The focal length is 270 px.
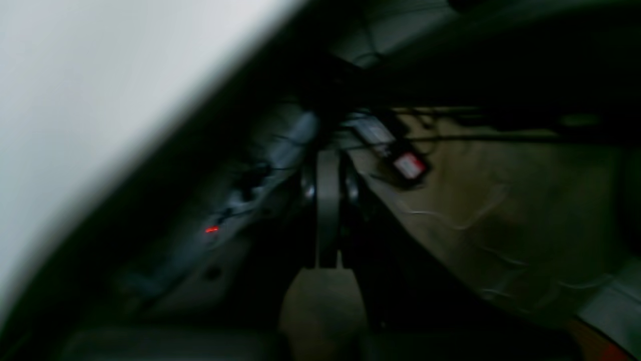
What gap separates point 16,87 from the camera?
0.090m

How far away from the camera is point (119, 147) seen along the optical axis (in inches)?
3.98

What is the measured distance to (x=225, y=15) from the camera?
0.095 meters

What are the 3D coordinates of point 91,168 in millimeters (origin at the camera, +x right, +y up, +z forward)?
(-88, 6, 102)

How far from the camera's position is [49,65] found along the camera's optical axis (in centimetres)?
9.0

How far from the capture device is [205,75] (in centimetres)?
9.9

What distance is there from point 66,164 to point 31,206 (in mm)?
24

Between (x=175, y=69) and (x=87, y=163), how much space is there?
0.049m

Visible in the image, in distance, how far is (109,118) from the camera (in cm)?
9.6

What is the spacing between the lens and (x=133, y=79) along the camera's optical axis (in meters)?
0.094

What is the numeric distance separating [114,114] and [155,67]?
0.073 feet

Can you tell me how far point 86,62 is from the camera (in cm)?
9.1

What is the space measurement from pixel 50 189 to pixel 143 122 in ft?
0.145

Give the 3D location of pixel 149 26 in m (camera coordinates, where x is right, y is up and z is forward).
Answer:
(-0.060, 0.054, 0.092)

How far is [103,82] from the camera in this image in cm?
9.3

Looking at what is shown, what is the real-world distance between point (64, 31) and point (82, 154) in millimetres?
41

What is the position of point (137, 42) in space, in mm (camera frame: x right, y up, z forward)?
(-64, 48, 92)

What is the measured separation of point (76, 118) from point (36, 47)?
0.025m
